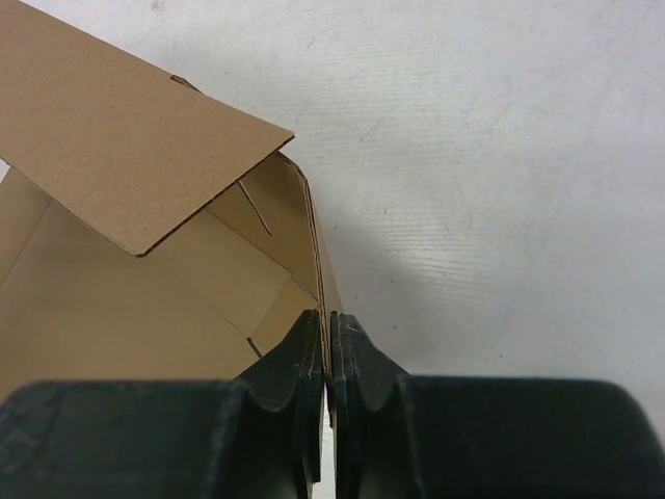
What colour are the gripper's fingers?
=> The gripper's fingers are black.
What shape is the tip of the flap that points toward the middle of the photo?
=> It has a straight end with two corners.
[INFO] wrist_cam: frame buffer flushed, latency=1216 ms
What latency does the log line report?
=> 1216 ms
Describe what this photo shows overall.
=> An open cardboard box sits on a pale, lightly scuffed surface, with one flap sticking out at the upper left. Two dark gripper fingers reach in from the bottom edge and meet at the thin edge of one of the box's sides.
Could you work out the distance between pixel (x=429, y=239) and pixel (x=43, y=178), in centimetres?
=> 22.4
